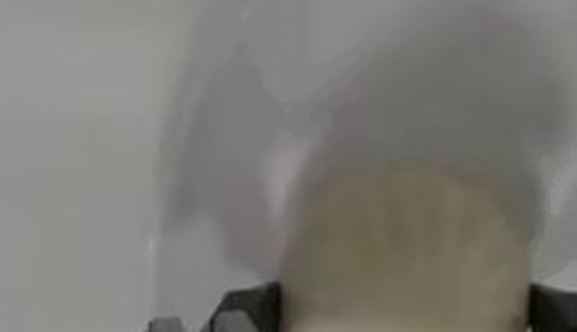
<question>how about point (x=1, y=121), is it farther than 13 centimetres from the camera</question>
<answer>yep</answer>
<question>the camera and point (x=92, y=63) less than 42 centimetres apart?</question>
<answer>yep</answer>
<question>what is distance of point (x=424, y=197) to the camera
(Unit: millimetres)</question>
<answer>approx. 231 millimetres</answer>
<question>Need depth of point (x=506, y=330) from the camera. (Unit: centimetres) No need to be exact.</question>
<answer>approx. 22 centimetres</answer>
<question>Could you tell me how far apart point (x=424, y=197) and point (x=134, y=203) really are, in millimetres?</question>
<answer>approx. 97 millimetres</answer>
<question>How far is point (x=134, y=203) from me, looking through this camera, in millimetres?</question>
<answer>approx. 252 millimetres</answer>
